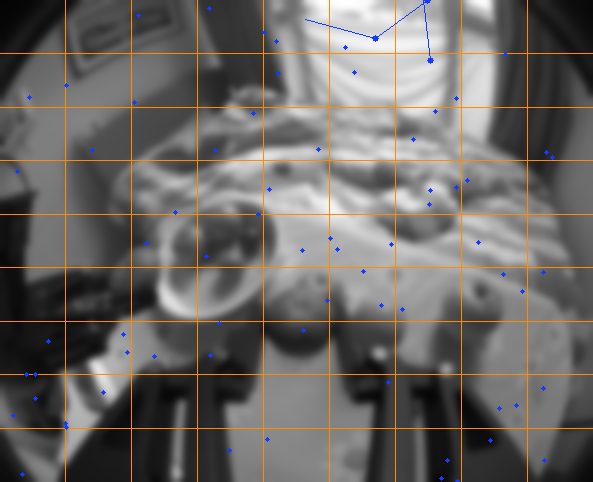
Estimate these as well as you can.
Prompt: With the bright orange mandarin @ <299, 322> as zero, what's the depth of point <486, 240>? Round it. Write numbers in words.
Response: thirty-four centimetres

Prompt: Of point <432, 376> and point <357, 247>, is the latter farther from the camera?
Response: yes

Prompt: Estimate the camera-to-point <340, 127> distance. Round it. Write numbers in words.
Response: seventy-nine centimetres

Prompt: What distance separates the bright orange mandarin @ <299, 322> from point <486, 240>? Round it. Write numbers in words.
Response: sixty centimetres

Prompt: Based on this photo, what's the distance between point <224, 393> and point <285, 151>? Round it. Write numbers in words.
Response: seventy-eight centimetres

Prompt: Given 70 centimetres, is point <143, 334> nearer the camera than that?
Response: yes

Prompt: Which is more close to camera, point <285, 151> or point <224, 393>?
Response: point <224, 393>

